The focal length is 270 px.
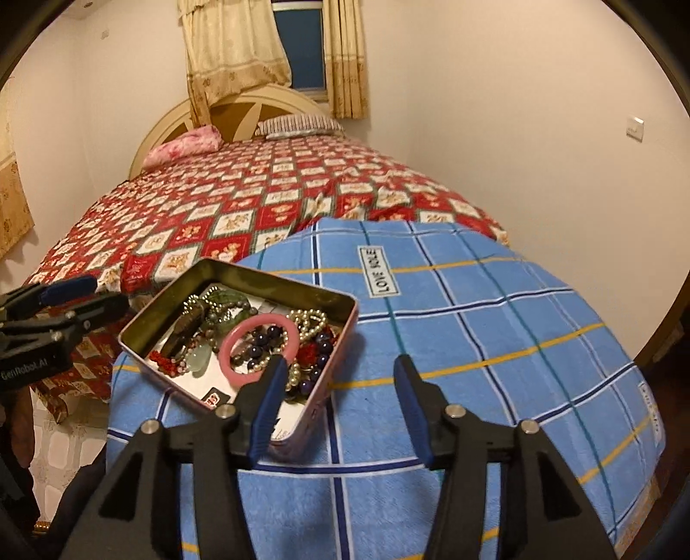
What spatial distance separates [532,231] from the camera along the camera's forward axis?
109.1 cm

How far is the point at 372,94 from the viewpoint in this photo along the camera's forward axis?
1.831 metres

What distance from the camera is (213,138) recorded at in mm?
1481

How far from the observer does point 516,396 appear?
18.8 cm

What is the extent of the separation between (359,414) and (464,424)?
0.482 ft

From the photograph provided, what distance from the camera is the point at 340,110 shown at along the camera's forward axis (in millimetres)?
1798

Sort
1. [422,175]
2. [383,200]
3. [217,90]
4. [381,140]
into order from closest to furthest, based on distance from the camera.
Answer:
[383,200] < [422,175] < [217,90] < [381,140]

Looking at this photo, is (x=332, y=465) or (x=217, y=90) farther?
(x=217, y=90)

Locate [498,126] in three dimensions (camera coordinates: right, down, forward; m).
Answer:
(0.932, -0.965, 1.075)

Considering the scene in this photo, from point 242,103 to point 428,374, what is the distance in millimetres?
2273

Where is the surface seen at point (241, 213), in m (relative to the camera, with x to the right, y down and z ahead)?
(-0.195, -0.167, 0.505)

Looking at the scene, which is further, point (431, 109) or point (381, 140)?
point (381, 140)

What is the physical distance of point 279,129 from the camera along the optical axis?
1.568m

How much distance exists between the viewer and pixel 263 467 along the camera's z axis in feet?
0.533

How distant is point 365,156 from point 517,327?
95.9 centimetres

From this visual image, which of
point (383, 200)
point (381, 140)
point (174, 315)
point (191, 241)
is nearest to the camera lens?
point (174, 315)

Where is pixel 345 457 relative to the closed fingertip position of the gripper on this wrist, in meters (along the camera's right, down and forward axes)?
(0.006, 0.086, 0.041)

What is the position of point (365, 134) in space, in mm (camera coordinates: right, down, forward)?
(261, -1449, 2070)

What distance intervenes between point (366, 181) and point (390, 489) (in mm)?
655

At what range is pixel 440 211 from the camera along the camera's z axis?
50.6cm

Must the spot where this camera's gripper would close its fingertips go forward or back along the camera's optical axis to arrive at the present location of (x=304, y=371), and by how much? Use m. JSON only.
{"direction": "forward", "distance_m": 0.086}

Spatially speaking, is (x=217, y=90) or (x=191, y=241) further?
(x=217, y=90)

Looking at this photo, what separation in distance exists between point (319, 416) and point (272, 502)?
82 millimetres

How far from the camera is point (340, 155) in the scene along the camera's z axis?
0.990 metres

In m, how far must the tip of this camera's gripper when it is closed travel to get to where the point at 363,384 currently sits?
0.104

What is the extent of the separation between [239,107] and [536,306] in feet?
7.481

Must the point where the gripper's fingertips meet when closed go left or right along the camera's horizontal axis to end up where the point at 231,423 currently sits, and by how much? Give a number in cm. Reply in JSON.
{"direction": "left", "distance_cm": 3.3}
